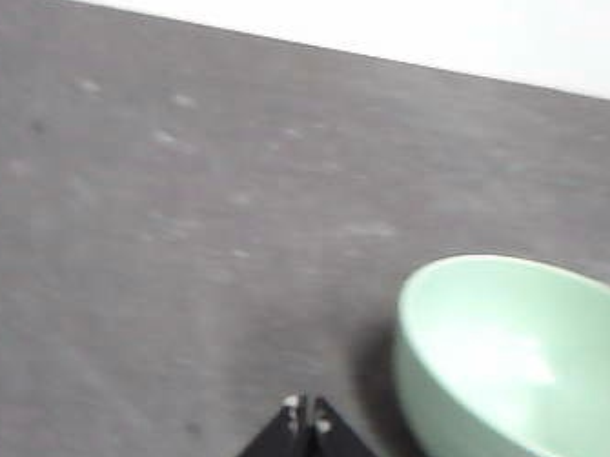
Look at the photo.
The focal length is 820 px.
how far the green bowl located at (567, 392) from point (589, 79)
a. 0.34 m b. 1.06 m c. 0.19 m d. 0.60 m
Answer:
d. 0.60 m
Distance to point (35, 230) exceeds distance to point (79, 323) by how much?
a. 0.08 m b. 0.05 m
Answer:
b. 0.05 m
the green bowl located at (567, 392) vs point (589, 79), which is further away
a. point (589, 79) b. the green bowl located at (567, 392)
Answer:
a. point (589, 79)
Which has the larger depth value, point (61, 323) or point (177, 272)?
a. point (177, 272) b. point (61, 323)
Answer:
a. point (177, 272)
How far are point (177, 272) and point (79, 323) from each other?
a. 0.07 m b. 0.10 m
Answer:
a. 0.07 m
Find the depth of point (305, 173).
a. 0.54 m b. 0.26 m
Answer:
a. 0.54 m
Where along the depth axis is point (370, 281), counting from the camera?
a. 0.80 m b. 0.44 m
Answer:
b. 0.44 m
